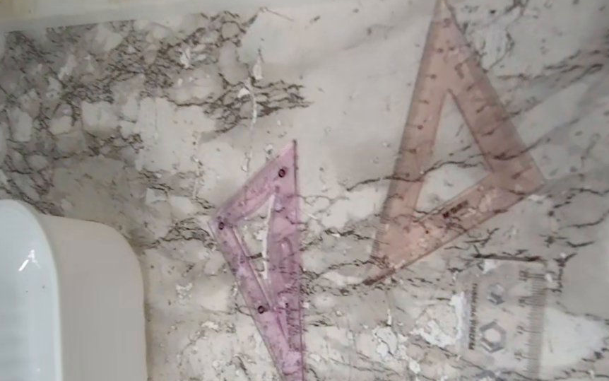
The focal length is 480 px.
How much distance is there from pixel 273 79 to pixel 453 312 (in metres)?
0.143

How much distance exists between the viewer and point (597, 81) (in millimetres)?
179

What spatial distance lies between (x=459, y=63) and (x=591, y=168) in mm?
67

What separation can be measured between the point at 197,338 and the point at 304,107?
137 mm

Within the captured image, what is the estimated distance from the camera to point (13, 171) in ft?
1.275

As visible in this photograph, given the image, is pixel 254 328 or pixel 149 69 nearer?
pixel 254 328

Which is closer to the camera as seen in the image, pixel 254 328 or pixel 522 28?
pixel 522 28

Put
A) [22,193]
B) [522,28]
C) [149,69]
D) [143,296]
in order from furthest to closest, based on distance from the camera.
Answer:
[22,193] > [149,69] > [143,296] > [522,28]

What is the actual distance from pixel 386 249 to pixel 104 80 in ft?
0.738

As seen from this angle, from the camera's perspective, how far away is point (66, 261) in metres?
0.244

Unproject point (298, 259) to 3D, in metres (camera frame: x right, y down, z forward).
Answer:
(-0.002, 0.034, 0.240)

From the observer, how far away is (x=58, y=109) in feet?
1.184

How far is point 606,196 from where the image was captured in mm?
172

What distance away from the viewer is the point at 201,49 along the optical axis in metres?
0.289

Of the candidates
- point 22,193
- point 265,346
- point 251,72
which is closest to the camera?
point 265,346

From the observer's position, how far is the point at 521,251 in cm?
18.6

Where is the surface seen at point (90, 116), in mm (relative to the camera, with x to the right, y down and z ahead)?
(-144, -43, 341)

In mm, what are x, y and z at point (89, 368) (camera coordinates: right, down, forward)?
(-114, 89, 246)

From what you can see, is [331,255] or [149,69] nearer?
[331,255]

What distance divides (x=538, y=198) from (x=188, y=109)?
7.72 inches

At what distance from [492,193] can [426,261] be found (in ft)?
0.126

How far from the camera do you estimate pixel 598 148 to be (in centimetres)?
17.6

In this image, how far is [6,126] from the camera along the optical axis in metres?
0.398
